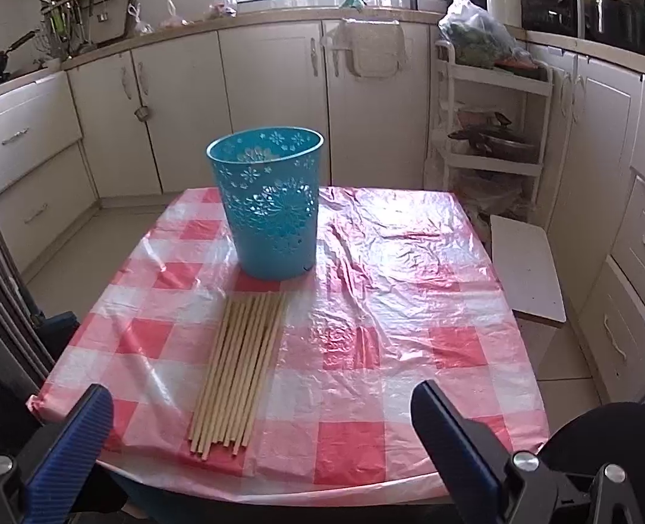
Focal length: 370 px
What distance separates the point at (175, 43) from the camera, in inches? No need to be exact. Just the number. 44
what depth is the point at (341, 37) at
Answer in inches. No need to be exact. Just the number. 41
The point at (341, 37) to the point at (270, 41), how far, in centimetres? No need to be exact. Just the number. 26
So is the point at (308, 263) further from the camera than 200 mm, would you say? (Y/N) Y
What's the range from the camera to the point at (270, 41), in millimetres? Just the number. 1108
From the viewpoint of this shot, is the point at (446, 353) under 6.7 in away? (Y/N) N
